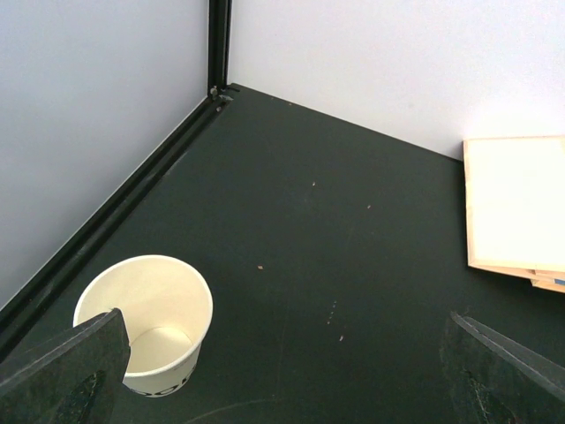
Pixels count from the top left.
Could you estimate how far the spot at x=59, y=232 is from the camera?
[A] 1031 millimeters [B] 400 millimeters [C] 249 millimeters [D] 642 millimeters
B
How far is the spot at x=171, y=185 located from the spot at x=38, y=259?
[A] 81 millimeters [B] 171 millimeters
B
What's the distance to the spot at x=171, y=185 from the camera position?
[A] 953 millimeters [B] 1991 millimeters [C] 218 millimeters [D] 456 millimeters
D
